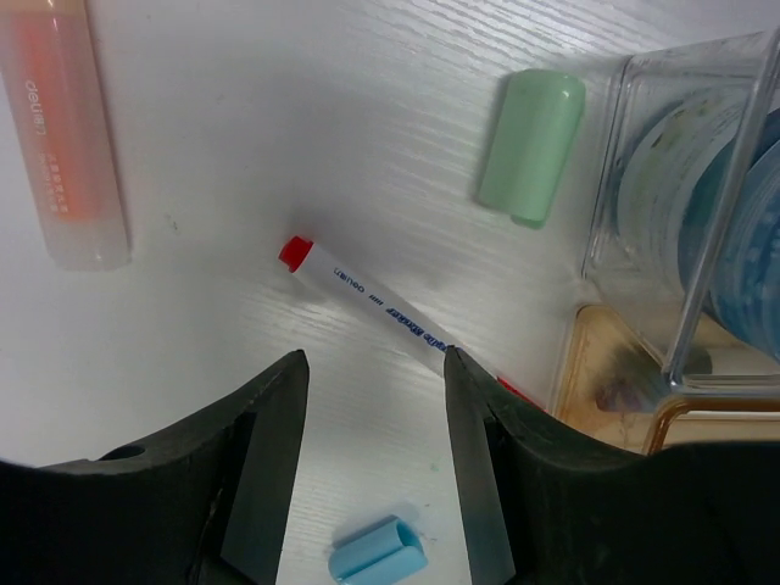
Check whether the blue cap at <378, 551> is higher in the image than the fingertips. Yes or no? No.
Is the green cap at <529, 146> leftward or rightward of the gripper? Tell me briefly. Right!
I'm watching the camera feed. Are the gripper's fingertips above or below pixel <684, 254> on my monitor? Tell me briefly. In the picture, the gripper's fingertips are below pixel <684, 254>.
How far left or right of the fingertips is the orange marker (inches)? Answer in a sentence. My estimate is 3.4 inches to the left.
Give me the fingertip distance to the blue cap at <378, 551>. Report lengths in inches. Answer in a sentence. That's about 4.5 inches.
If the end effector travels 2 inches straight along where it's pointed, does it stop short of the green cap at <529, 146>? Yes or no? No.
